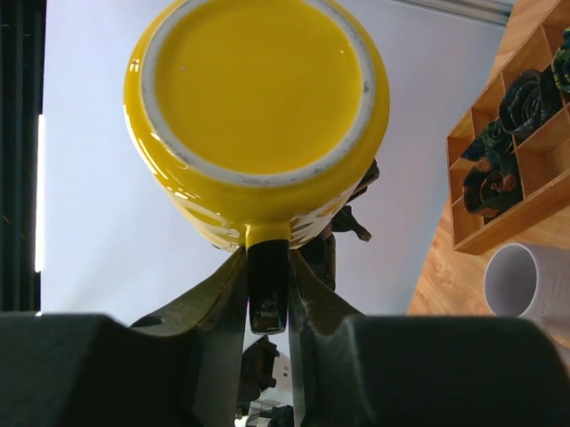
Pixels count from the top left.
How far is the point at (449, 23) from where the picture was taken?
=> around 71.5 centimeters
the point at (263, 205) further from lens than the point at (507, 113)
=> no
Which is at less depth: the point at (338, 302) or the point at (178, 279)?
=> the point at (338, 302)
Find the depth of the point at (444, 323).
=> around 3.4 centimeters
